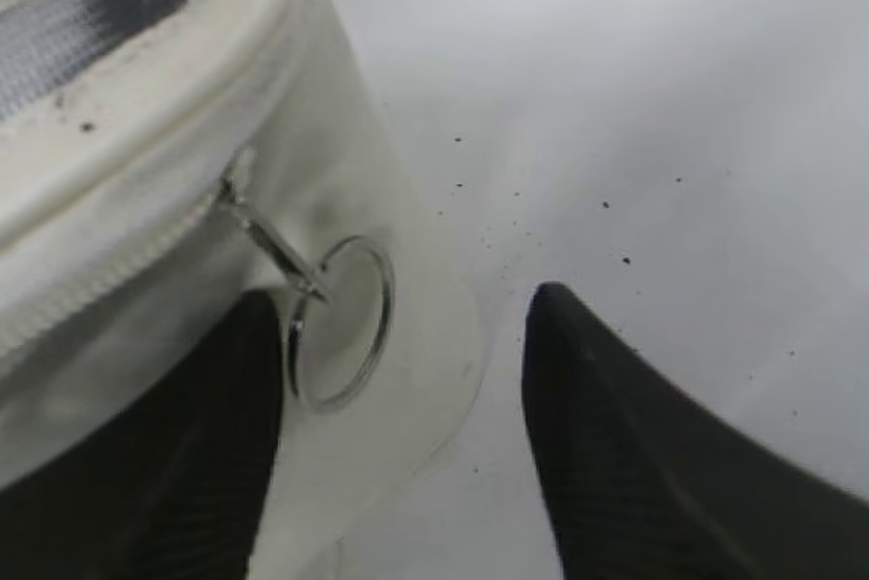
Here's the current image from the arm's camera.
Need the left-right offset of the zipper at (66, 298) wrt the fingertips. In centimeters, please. left: 3.7cm
